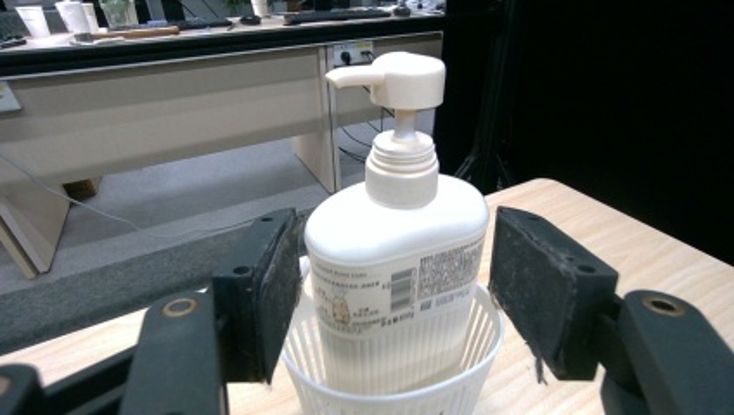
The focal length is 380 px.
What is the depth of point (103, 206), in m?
1.782
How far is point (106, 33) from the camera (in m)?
1.254
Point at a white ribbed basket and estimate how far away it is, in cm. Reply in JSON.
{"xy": [449, 396], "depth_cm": 21.0}
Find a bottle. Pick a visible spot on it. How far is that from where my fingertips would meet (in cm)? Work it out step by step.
Where the fingertips would meet: pixel (399, 232), depth ≈ 11.4 cm
Bottle: pixel (395, 230), depth ≈ 17.3 cm
Forward = object depth − fingertip depth = 17.3 − 11.4 = 5.9 cm
Right of the fingertips ≈ 0.3 cm
Down from the fingertips ≈ 0.3 cm
Total distance = √(forward² + right² + down²) = √(5.9² + 0.3² + 0.3²) = 5.9 cm
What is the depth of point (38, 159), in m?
1.241
